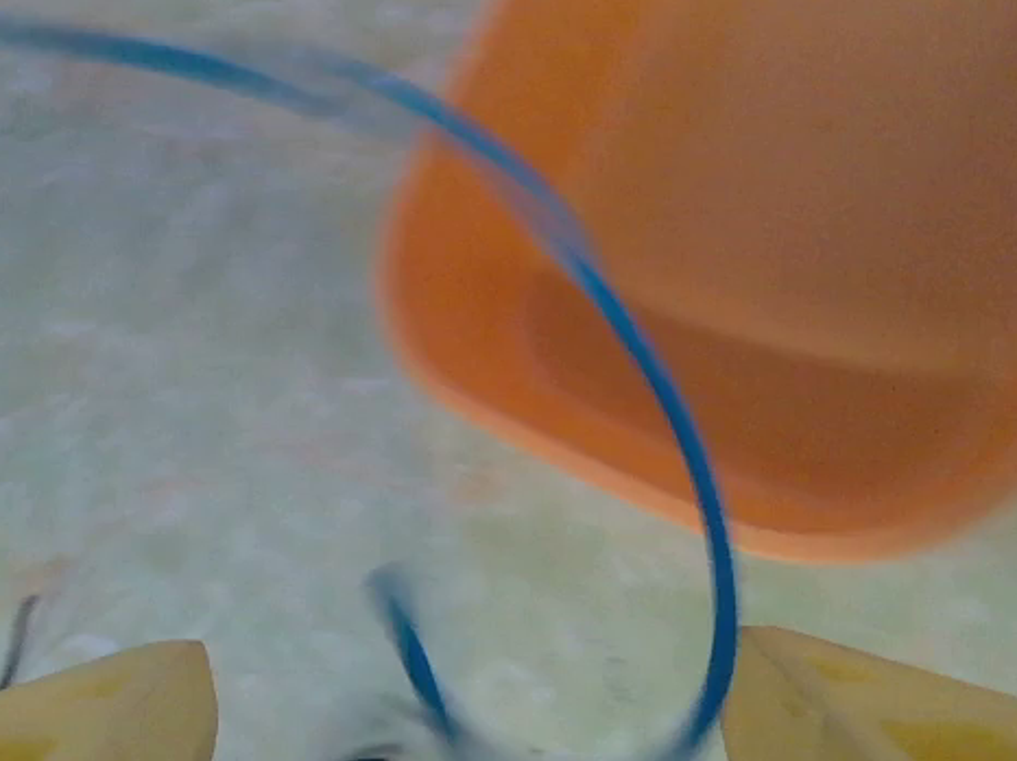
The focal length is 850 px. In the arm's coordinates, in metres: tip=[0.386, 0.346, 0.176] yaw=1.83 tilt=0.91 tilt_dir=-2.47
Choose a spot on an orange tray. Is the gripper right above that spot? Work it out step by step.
Orange tray: pixel (839, 147)
Where the gripper would land: (741, 667)
Gap right in the picture: about 0.048 m
Gap up in the picture: about 0.138 m
Picture right, in the arm's axes = (cos(yaw), sin(yaw)) = (cos(1.83), sin(1.83)) = (-0.256, 0.967)
Picture up, in the arm's axes = (-sin(yaw), cos(yaw)) = (-0.967, -0.256)
Move = gap right * picture right + gap up * picture up = 0.048 * (-0.256, 0.967) + 0.138 * (-0.967, -0.256) = (-0.146, 0.011) m
New position = tip + move = (0.386, 0.346) + (-0.146, 0.011) = (0.240, 0.357) m
Distance to move = sqrt((-0.146)^2 + 0.011^2) = 0.146 m
Lined up (within 0.02 m)? 0.146 >= 0.02, so no
